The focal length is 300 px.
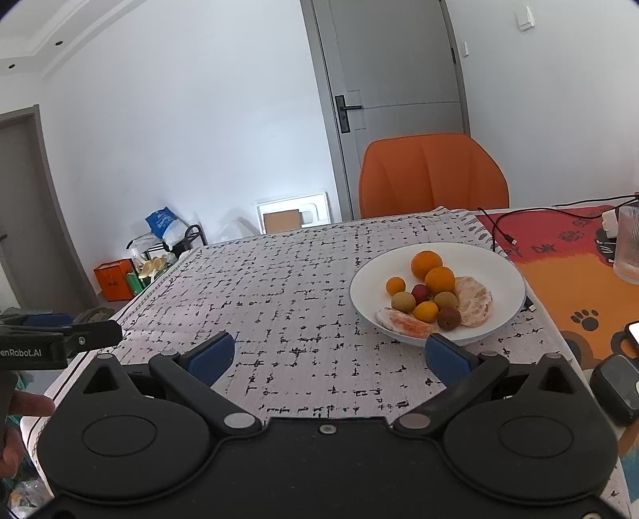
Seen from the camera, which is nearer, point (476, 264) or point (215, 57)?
point (476, 264)

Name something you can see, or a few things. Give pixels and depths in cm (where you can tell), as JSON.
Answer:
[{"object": "red fruit", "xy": [420, 293], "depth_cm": 32.7}, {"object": "tabletop", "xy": [279, 287], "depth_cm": 44.2}, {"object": "white bowl", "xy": [493, 274], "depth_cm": 32.7}, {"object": "glass", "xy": [629, 247]}, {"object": "orange chair", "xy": [434, 175], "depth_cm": 85.4}]

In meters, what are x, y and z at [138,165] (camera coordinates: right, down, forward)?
(-1.413, -0.733, 1.802)

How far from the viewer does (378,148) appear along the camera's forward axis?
83.7cm

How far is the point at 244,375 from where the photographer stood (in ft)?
0.96

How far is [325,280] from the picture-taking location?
1.442ft

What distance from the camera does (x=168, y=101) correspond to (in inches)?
62.68

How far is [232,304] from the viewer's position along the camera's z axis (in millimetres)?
424

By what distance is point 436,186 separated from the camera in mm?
857

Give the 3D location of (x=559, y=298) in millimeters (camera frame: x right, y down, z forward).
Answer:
(297, 45, 297)

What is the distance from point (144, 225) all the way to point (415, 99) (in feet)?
7.00

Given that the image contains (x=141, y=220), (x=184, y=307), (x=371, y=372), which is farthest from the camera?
(x=141, y=220)

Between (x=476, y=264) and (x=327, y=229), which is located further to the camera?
(x=327, y=229)

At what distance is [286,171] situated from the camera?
70.48 inches

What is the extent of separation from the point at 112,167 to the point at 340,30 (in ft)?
6.33

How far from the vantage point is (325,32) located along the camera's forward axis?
1362mm

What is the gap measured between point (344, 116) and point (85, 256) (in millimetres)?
2635

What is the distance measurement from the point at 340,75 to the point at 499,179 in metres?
1.20
